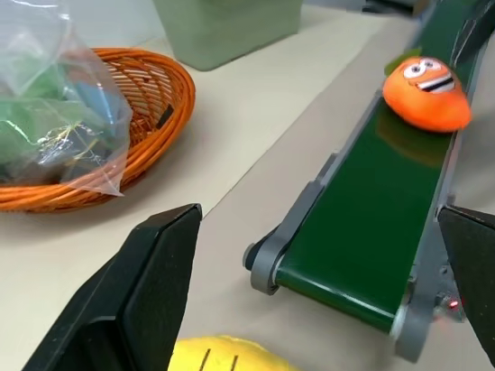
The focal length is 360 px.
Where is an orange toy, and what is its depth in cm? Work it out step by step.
Position in the image: (426, 95)
Edges: (397, 66), (460, 128)
Size in pixels = √((460 - 397)² + (128 - 66)²) = 88 px
Actual size ≈ 8.5 cm
Depth = focal length · actual size / size in pixels = 360 · 8.5 / 88 = 34.8 cm
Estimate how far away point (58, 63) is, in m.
0.294
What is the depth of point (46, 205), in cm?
30.1
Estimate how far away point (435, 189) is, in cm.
28.0
